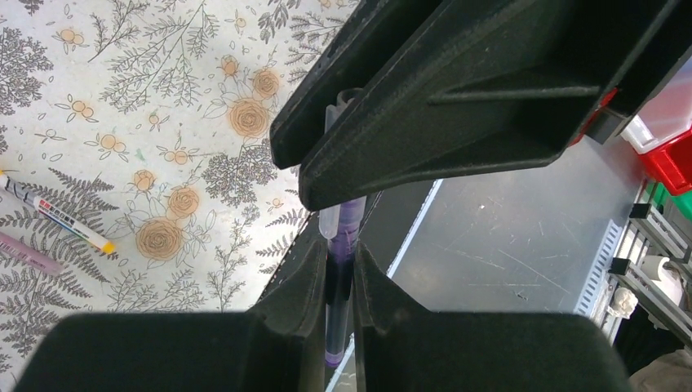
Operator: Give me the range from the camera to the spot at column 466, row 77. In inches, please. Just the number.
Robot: 3.1
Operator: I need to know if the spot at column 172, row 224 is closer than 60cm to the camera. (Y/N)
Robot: Y
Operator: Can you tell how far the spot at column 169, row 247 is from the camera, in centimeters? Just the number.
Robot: 33.3
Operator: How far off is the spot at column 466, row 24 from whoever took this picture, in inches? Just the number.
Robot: 2.7
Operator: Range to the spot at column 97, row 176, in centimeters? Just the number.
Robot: 31.0
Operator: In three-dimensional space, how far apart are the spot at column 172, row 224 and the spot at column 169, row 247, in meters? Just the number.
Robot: 0.022
